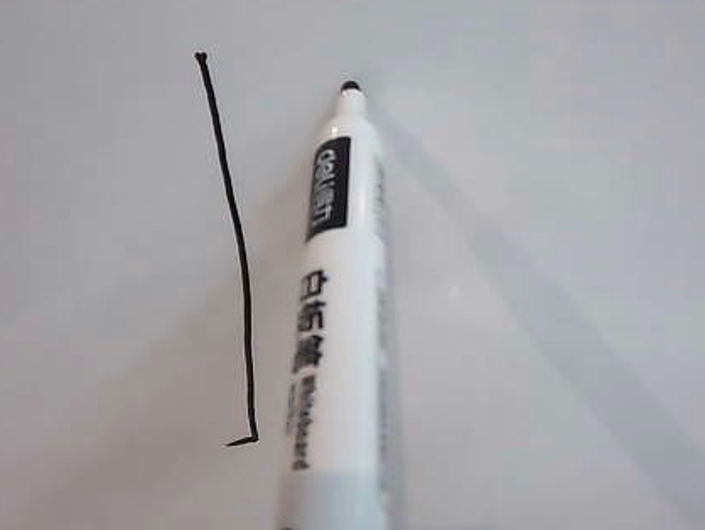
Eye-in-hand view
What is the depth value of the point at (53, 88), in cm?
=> 22.8
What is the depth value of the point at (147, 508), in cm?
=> 27.9
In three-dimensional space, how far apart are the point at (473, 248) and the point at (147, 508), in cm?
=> 16.5
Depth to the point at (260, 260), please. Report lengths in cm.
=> 21.9
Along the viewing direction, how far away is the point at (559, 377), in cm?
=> 19.0
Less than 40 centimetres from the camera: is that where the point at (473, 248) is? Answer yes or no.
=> Yes.
